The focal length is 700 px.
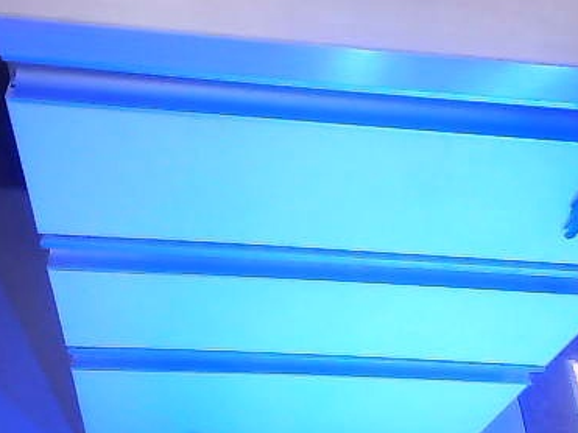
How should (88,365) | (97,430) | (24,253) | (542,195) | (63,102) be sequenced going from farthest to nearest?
1. (24,253)
2. (97,430)
3. (88,365)
4. (542,195)
5. (63,102)

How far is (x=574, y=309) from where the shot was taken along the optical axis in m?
0.56

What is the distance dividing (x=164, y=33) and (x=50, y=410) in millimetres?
763

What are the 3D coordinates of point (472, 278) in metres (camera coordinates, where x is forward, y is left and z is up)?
(0.525, -0.135, -0.045)

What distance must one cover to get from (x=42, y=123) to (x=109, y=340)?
264mm

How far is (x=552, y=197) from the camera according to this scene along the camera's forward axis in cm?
43.6

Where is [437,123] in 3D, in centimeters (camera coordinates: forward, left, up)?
(38.2, -8.0, 5.0)

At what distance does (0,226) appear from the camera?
109.2cm

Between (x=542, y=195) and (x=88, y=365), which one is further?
(x=88, y=365)

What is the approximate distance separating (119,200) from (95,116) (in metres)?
0.08

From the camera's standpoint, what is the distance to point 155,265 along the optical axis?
50.0 cm

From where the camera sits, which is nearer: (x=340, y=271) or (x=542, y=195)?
(x=542, y=195)

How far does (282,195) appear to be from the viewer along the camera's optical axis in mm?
430

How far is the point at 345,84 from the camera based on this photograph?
1.135 ft

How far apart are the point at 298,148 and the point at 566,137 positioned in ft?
0.49

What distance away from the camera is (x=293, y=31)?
0.33 metres

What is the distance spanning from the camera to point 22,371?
3.204 ft
